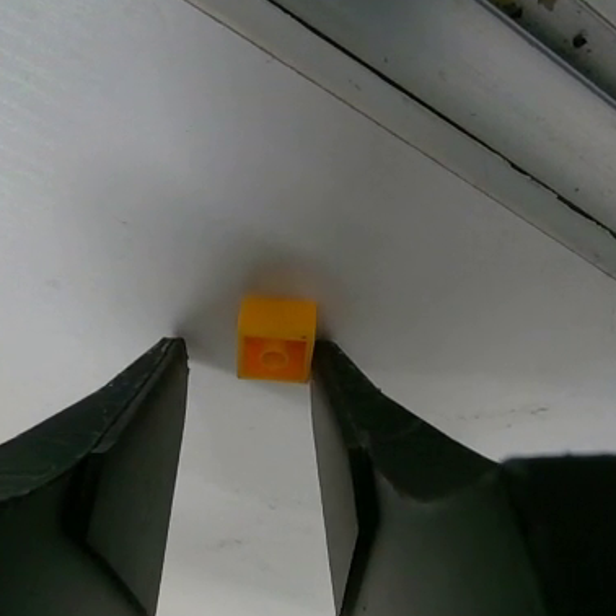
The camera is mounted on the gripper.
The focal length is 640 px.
| finger-to-small orange square plastic brick gap | 2 cm. |
